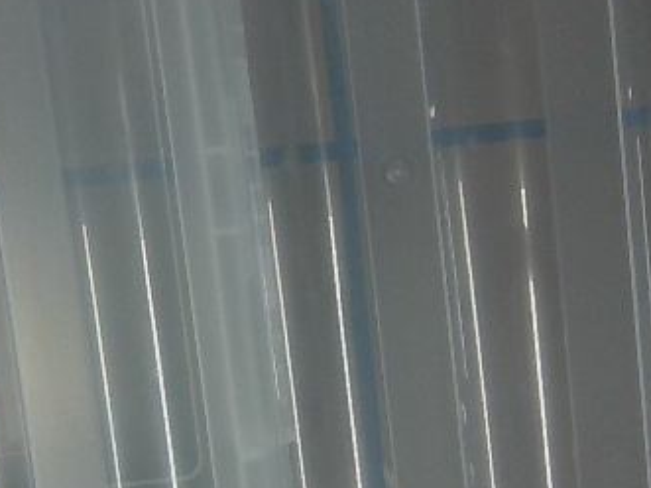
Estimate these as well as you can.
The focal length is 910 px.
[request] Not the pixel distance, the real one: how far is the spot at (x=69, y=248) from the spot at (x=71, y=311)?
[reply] 34 millimetres
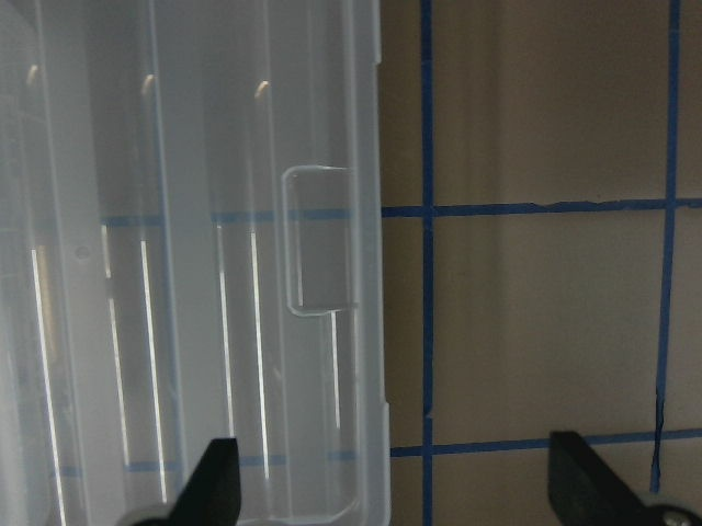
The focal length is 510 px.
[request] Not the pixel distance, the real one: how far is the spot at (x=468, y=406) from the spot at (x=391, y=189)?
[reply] 228 millimetres
